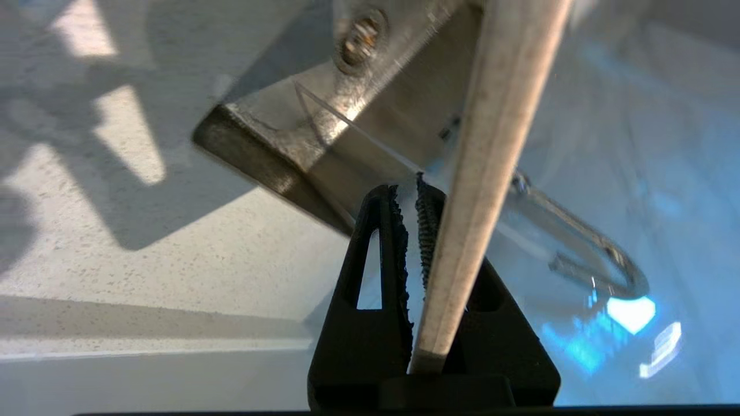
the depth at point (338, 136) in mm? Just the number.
713
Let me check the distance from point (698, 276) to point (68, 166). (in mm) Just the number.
758
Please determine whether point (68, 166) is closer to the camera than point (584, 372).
Yes.
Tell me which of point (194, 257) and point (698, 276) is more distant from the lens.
point (698, 276)
